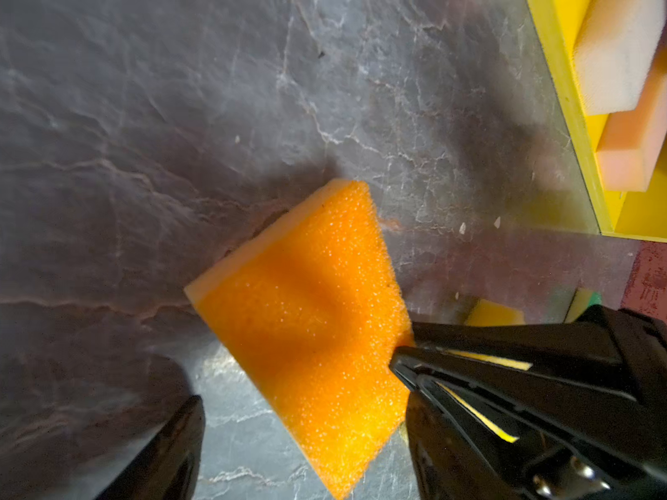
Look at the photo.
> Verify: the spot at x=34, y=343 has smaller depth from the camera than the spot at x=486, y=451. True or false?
True
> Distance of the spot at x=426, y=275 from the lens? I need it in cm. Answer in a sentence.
The camera's distance to the spot at x=426, y=275 comes out to 17.6 cm.
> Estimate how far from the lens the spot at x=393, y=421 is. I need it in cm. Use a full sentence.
The spot at x=393, y=421 appears at a camera distance of 14.2 cm.
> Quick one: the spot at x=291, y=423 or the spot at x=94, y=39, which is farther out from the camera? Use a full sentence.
Between the spot at x=94, y=39 and the spot at x=291, y=423, the greater distance from the camera belongs to the spot at x=291, y=423.
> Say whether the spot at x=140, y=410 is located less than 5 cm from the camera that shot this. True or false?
False
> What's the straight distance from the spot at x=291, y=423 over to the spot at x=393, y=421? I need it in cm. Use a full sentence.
Taking depth into account, the spot at x=291, y=423 and the spot at x=393, y=421 are 6.3 cm apart.
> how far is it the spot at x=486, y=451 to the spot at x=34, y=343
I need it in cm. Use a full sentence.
From the spot at x=486, y=451 to the spot at x=34, y=343 it is 17.1 cm.
